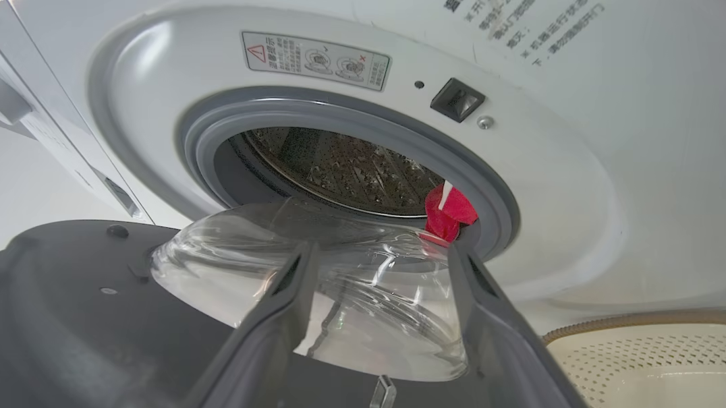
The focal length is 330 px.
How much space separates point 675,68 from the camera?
4.43 inches

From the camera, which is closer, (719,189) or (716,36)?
(716,36)

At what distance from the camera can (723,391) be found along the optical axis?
1.119 feet

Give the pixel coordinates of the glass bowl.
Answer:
(374, 319)

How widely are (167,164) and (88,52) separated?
162 millimetres

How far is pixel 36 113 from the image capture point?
299mm

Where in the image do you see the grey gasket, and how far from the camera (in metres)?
[346,112], 0.207 metres

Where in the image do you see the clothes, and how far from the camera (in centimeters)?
(447,215), 40.7 centimeters

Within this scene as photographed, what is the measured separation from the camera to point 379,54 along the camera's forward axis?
0.538ft

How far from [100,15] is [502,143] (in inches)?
9.06

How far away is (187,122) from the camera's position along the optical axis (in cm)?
26.4

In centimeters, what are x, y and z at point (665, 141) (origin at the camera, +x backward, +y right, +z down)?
(-14.2, 13.8, -2.9)

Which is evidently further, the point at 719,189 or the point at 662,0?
the point at 719,189

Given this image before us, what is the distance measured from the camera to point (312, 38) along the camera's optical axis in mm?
165

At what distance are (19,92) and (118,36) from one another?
0.183 m

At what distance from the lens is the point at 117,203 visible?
0.493 meters

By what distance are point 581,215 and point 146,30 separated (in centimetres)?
30.8

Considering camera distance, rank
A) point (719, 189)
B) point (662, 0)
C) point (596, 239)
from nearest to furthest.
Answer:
point (662, 0), point (719, 189), point (596, 239)

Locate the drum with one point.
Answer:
[346, 165]

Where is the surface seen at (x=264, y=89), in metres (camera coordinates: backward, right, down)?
(-0.211, -0.064, -0.074)

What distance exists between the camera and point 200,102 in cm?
23.7

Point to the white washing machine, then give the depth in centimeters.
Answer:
[548, 158], 19.9 centimeters
